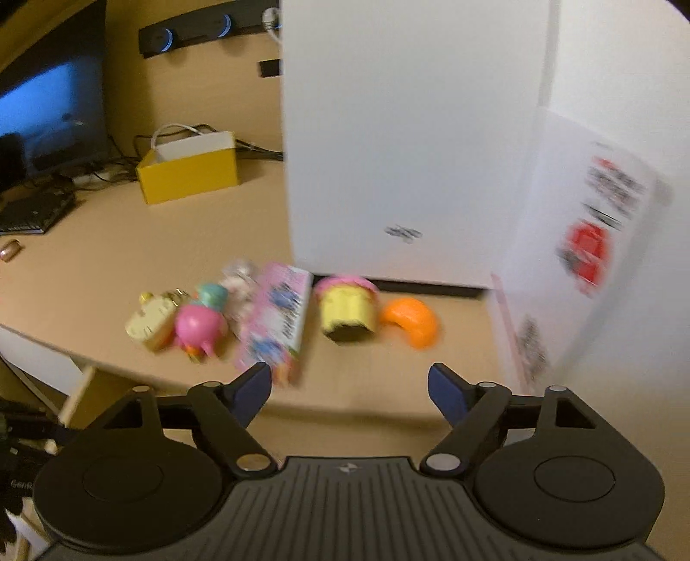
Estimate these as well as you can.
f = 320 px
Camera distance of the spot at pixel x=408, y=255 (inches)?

About 11.3 in from the camera.

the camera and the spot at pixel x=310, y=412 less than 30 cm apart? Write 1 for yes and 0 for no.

1

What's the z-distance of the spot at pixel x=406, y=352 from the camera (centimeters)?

Depth: 28.6 cm.

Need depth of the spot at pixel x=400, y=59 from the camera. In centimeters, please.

Maybe 18.0 cm.

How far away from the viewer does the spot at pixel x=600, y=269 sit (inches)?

About 5.9 in from the camera.

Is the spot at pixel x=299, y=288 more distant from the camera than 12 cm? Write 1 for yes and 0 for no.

1

